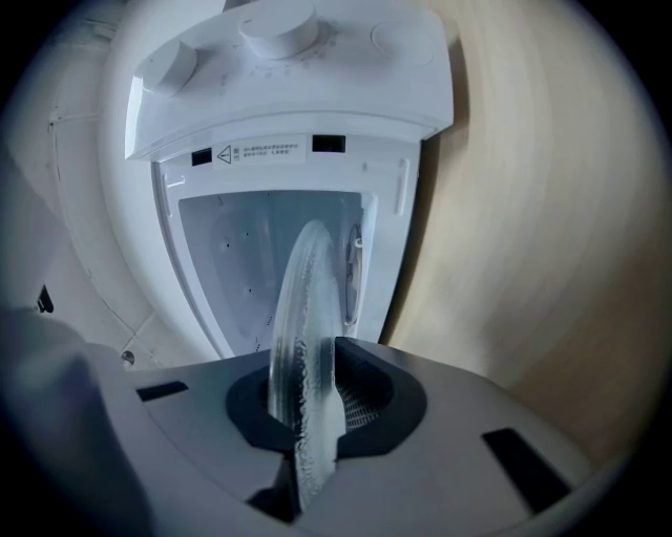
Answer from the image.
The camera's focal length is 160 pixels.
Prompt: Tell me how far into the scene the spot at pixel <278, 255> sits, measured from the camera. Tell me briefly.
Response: 409 millimetres or so.

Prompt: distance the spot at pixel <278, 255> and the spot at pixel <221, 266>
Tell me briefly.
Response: Just about 209 millimetres.

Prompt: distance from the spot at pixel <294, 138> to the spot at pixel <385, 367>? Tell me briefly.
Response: approx 148 millimetres

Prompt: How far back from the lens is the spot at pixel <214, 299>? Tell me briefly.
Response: The spot at pixel <214, 299> sits about 181 millimetres away.

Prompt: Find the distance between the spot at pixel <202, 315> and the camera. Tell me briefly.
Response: It's 165 millimetres away.

